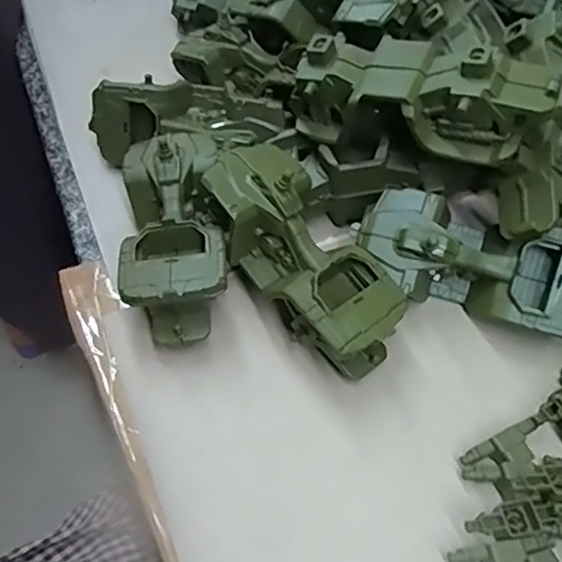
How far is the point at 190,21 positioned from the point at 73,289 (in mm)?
351

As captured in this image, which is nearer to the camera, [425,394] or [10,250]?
[425,394]

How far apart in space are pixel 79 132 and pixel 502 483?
510 mm

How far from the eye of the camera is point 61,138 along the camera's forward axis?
1.965 ft

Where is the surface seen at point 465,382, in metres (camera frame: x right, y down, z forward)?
(0.136, 0.075, 0.455)

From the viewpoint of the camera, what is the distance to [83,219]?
0.537m

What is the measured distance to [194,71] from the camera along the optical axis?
0.605m

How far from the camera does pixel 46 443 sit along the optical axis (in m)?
1.144

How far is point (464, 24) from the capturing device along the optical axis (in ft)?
1.692

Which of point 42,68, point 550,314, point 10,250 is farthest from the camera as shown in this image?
point 10,250

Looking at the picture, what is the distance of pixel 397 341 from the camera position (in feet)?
1.553

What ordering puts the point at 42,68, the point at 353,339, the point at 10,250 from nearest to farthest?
the point at 353,339 → the point at 42,68 → the point at 10,250

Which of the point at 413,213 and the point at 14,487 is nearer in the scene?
the point at 413,213

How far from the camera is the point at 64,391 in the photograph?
3.917ft

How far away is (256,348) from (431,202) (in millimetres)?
174

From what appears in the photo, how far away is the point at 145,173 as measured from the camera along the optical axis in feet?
1.615

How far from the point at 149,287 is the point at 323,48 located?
221 mm

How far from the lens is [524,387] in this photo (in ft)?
1.510

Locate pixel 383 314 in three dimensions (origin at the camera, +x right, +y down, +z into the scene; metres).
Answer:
(0.071, 0.023, 0.426)

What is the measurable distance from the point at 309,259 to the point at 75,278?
199 millimetres

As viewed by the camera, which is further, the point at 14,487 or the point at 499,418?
the point at 14,487

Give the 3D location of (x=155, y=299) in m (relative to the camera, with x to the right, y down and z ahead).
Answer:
(-0.087, 0.013, 0.414)

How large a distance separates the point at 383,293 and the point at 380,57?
180 millimetres
